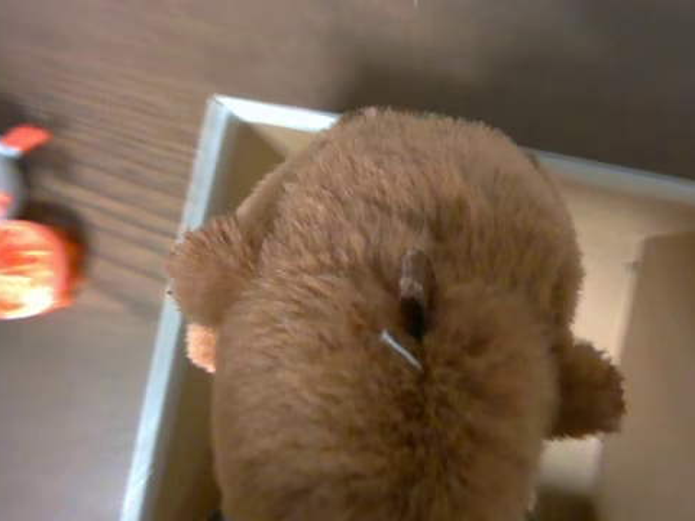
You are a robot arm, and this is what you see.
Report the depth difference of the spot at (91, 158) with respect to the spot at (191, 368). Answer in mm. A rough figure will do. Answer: 101
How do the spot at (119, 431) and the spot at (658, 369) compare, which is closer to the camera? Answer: spot at (658, 369)
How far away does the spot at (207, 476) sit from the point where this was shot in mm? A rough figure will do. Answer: 204
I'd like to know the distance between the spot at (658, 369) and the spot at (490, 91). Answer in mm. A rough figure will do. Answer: 155
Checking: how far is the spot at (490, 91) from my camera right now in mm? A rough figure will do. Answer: 242
